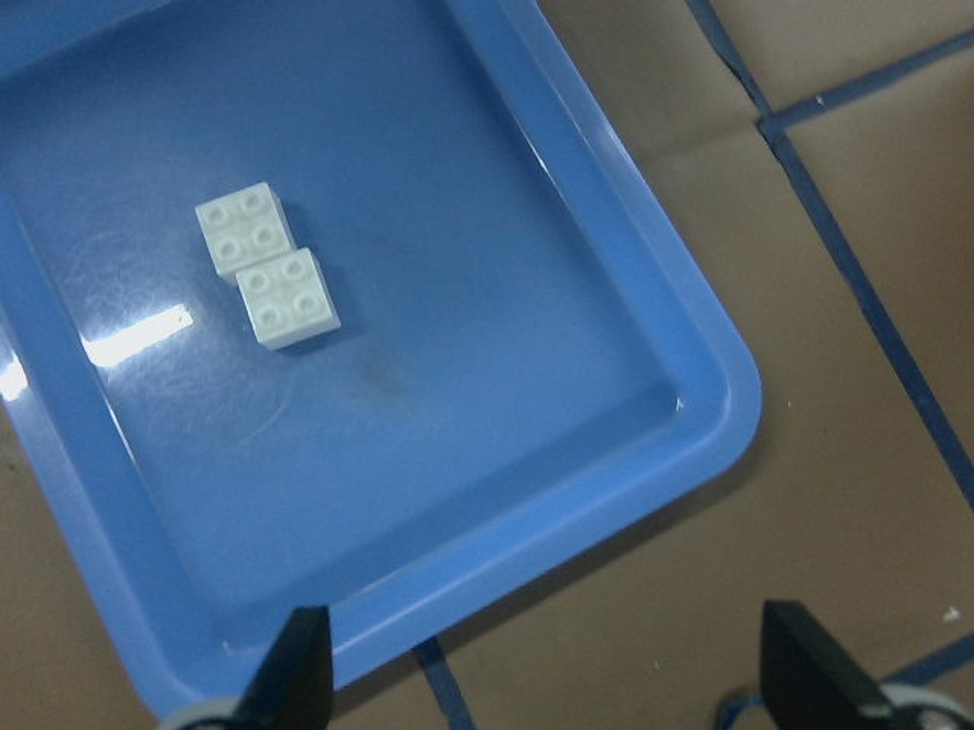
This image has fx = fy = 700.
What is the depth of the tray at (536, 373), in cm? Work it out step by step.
Real size ≈ 26.2 cm
Edge pixels: (20, 434), (597, 109)
Size in the image = √((597 - 20)² + (434 - 109)²) = 662 px
Distance from the camera = focal length · real size / size in the image = 700 · 26.2 / 662 = 27.7 cm
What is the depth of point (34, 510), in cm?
29.3
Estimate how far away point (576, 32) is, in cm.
33.2
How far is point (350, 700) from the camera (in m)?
0.284
